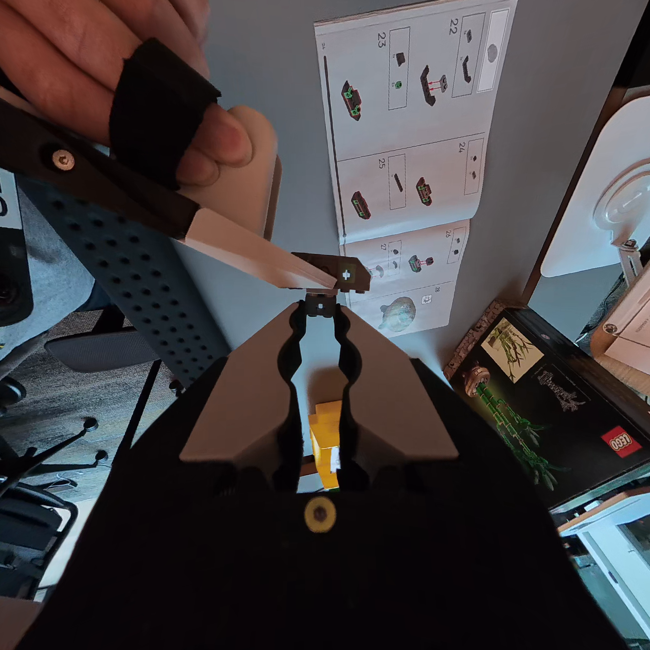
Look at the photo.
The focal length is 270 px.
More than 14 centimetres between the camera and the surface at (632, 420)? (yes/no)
yes

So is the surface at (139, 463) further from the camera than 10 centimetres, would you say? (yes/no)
no

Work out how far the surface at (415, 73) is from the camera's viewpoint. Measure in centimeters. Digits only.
25.5

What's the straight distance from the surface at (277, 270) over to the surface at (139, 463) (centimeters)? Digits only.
7.9

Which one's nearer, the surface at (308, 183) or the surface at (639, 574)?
surface at (308, 183)

